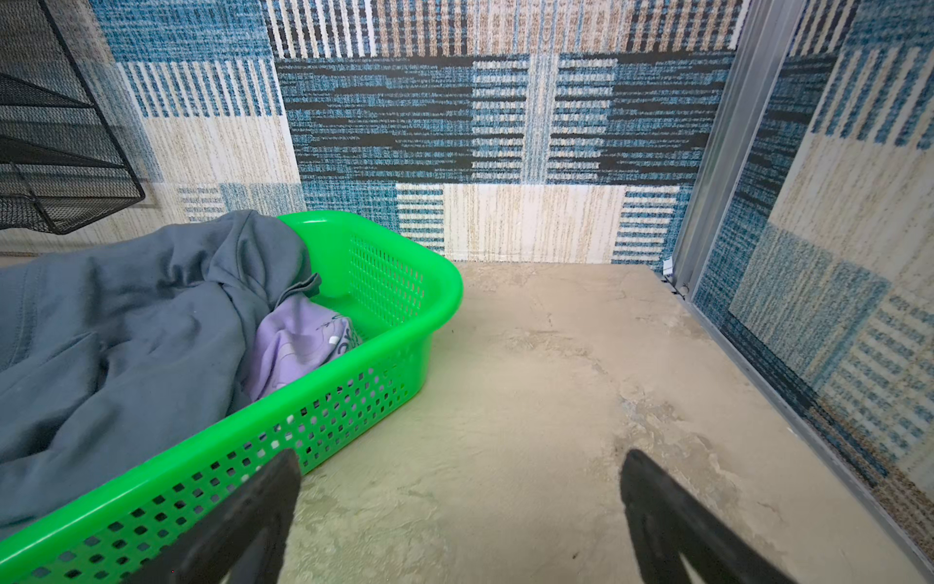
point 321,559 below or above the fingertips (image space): below
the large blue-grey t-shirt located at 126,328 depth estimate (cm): 27
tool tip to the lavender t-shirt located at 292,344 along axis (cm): 14
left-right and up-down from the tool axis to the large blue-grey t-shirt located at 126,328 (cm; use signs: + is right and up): -27, -6
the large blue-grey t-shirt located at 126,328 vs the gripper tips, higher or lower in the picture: higher
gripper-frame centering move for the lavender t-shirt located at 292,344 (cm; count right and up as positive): -12, -6
